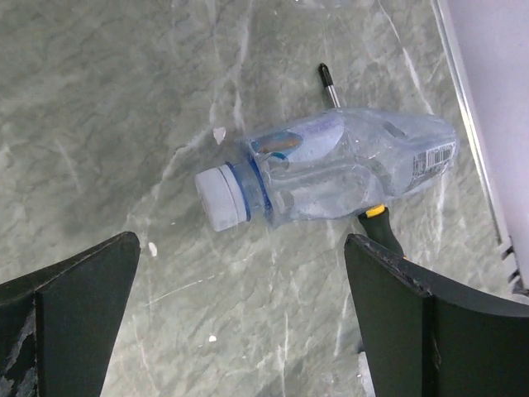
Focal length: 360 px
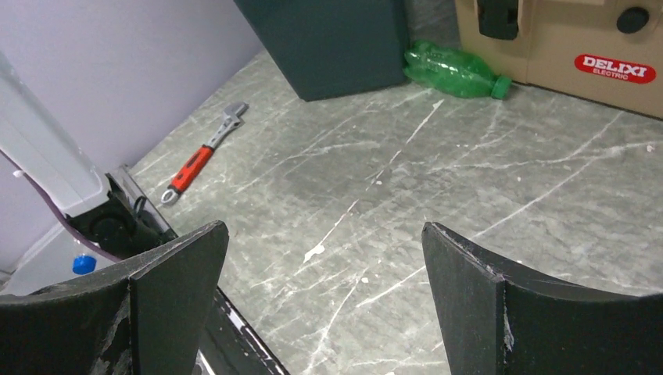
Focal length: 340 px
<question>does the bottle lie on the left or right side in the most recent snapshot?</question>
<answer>Right.</answer>
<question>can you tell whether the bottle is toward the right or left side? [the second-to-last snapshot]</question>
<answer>Right.</answer>
